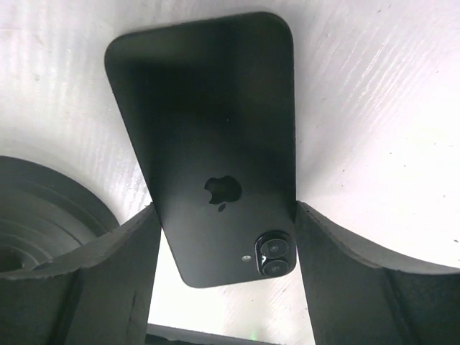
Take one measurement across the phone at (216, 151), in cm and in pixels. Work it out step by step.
Physical size ≈ 7.2 cm
Edges: (139, 163), (294, 140)
Size in pixels = √((294 − 139)² + (163 − 140)²) = 157 px
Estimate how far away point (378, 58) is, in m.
0.112
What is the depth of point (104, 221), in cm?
15.4
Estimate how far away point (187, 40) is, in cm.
10.1
